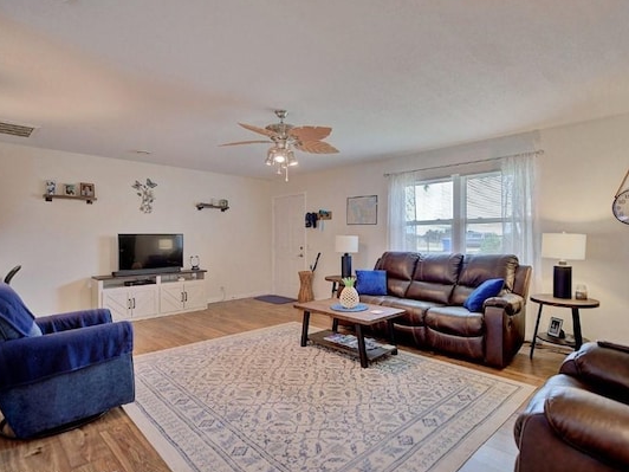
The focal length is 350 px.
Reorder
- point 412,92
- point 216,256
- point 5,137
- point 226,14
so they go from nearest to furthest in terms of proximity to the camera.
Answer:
point 226,14 → point 412,92 → point 5,137 → point 216,256

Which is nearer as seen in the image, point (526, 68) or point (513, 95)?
point (526, 68)

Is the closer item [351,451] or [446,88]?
[351,451]

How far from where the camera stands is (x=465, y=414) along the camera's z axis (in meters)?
2.33

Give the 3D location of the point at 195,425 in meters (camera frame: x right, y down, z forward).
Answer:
(-0.76, 1.22, 2.26)

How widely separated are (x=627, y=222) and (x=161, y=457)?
4.39 m

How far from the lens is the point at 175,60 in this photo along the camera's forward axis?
7.84 feet

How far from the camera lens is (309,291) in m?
6.45

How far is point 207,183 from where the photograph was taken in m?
6.48

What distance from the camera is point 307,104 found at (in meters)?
3.10

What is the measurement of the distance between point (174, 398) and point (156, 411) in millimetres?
192

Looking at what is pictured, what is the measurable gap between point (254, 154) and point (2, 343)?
3.56m

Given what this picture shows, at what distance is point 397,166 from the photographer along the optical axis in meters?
5.22

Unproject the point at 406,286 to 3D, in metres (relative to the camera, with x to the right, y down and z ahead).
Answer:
(1.18, 0.65, 4.40)

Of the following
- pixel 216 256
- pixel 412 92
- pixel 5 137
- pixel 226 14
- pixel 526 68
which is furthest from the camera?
pixel 216 256

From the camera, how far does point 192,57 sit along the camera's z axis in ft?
7.67

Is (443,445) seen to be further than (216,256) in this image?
No

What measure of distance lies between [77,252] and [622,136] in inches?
267

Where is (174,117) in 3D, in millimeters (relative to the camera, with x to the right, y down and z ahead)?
(-1390, -1176, 3517)

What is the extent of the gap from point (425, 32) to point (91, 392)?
10.1 feet

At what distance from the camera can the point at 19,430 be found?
210cm

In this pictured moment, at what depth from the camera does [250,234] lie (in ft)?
23.4

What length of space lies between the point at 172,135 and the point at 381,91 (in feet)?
8.41
